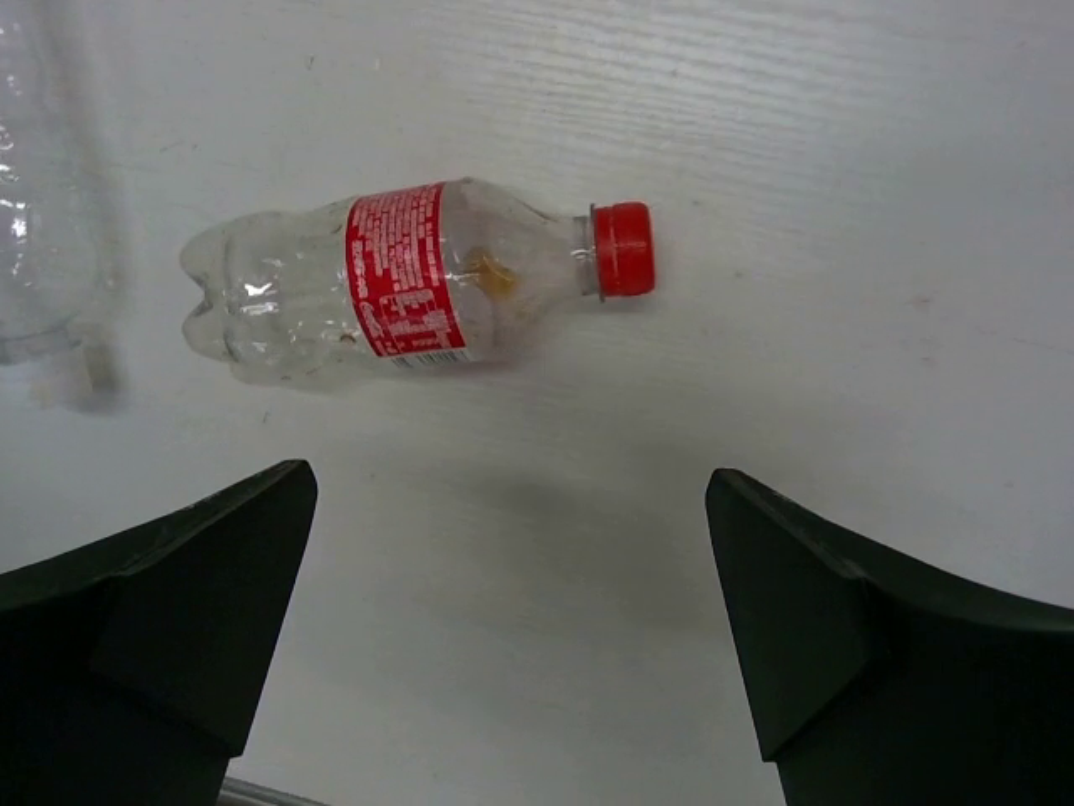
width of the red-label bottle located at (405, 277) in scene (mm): 57
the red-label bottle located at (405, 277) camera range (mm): 202
